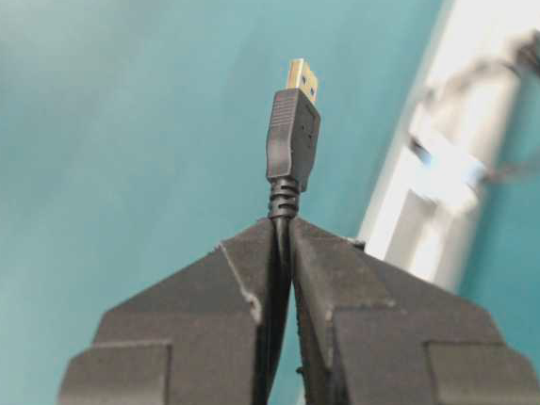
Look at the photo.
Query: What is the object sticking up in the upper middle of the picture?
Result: It is a cable connector with a dark housing and a gold-coloured metal tip.
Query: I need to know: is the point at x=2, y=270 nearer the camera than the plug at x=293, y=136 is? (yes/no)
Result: no
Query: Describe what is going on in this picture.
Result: Two dark gripper fingers are holding a black cable so that its connector points upward. Behind it is a plain teal surface, with a blurry white strip and some dark, wire-like shapes on the right.
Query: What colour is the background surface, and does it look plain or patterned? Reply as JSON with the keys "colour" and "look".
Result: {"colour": "teal", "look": "plain"}
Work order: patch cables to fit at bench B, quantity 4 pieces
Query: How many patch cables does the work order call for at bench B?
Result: The work order calls for 4 pieces.
